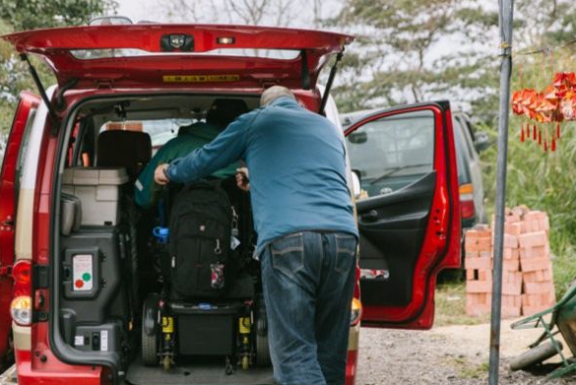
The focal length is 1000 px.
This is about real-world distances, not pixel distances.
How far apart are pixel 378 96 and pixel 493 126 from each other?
5594mm

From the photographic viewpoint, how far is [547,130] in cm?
1232

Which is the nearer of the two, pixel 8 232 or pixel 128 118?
pixel 8 232

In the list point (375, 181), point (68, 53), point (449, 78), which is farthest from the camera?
point (449, 78)

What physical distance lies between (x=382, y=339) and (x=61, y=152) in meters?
4.94

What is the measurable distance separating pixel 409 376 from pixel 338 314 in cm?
272

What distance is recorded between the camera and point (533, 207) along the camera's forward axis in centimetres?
1219

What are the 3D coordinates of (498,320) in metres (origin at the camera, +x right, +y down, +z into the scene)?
(1.12, 0.68, 5.43)

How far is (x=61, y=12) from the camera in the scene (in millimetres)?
17680

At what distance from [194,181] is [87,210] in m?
0.60

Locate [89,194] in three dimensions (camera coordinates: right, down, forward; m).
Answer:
(-1.07, 0.01, 5.28)

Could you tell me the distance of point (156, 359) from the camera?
17.5 feet

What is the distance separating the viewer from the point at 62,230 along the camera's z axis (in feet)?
16.6

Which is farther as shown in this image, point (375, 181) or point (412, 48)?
point (412, 48)

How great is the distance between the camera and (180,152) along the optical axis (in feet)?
17.2

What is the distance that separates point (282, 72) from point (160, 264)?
1261mm

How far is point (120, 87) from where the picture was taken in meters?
5.18

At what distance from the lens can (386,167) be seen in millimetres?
11286

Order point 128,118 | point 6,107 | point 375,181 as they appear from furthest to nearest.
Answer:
point 6,107, point 375,181, point 128,118

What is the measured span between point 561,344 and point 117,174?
358 cm

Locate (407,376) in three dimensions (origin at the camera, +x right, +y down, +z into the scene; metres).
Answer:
(0.86, 1.34, 7.31)

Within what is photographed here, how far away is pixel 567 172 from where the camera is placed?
11.8 meters

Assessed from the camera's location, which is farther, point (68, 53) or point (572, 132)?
point (572, 132)
